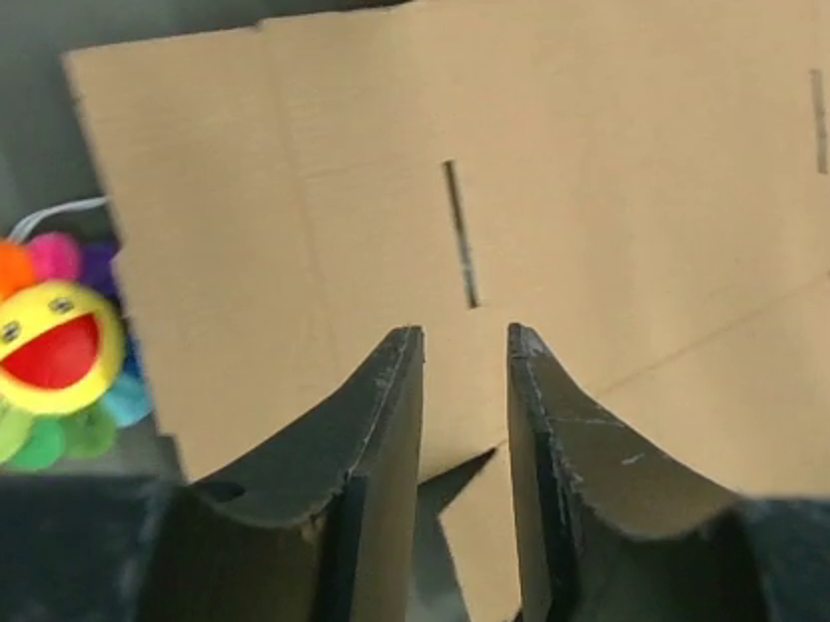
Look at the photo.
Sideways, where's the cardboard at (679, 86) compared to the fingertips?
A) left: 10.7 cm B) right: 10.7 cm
B)
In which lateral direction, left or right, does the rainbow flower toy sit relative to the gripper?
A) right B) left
B)
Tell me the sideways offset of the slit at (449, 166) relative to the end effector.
left: 0.5 cm
